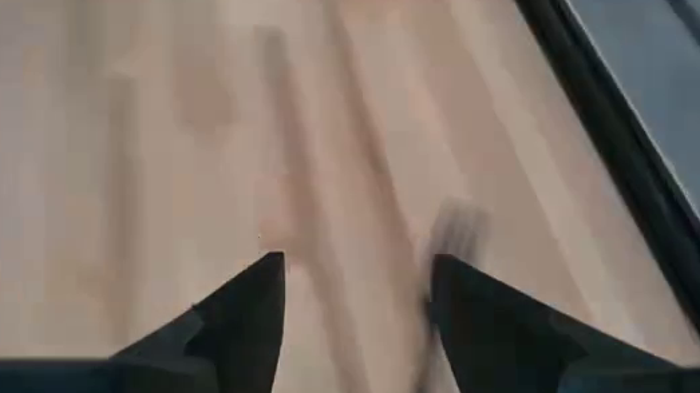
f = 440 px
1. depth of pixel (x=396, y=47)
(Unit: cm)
32
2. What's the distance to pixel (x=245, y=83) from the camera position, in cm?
30
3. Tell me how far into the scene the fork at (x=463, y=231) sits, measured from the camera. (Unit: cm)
26
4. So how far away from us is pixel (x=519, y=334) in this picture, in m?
0.07
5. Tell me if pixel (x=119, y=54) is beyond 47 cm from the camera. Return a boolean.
False
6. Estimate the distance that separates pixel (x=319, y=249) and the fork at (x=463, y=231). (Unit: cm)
9
